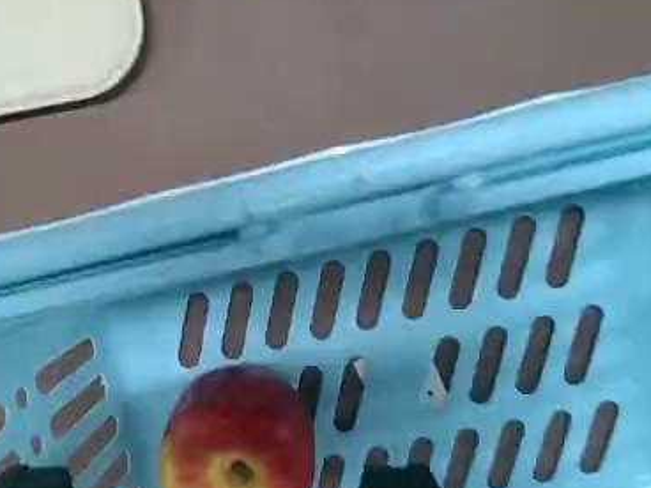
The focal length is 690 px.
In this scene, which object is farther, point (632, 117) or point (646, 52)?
point (646, 52)

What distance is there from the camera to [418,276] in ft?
1.040

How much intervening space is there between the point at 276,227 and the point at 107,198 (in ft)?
0.648

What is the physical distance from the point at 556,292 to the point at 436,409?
7.7cm

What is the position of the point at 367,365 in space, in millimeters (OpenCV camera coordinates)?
(19, 57, 324)

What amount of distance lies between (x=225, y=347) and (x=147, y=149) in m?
0.100

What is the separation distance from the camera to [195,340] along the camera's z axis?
0.324 m

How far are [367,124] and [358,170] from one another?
179mm

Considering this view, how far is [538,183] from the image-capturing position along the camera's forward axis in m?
0.136

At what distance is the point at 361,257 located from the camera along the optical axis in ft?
1.036

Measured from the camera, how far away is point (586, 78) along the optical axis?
306mm

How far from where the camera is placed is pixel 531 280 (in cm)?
31.6

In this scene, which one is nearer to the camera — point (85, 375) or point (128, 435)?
point (85, 375)

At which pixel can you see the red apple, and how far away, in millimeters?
(236,449), 267 millimeters

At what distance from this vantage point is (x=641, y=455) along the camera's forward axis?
0.331m

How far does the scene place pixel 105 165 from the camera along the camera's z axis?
31.1 centimetres

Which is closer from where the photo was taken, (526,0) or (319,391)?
(526,0)

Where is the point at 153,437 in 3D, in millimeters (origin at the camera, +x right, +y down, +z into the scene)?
(-84, 95, 325)
